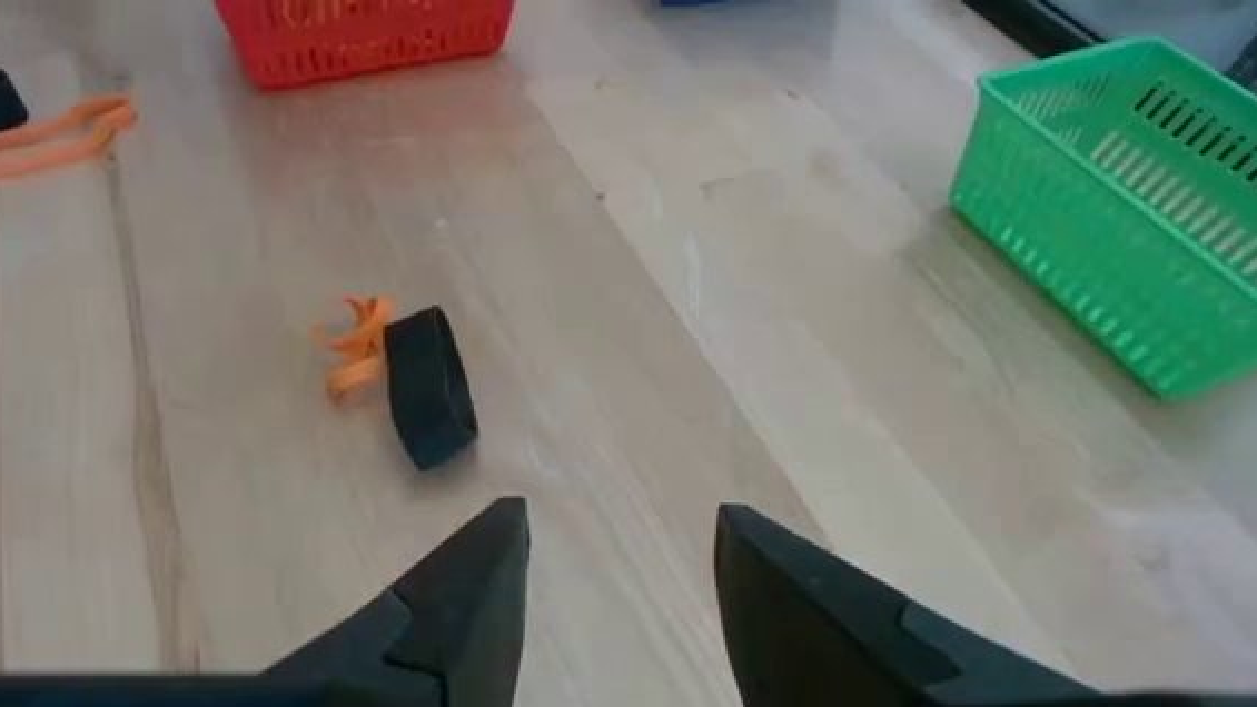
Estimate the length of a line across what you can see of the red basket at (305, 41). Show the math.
Physical size ≈ 12.5 cm
Edge pixels: (236, 44), (499, 44)
Size in pixels = 499 - 236 = 263 px
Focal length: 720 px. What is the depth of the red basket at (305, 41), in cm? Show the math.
Depth = focal length * physical size / size in pixels = 720 * 12.5 / 263 = 34.2 cm
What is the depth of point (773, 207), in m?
0.32
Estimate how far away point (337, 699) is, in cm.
3.5
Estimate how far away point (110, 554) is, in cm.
21.0
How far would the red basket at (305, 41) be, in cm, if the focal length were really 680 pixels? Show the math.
Depth = focal length * physical size / size in pixels = 680 * 12.5 / 263 = 32.3 cm
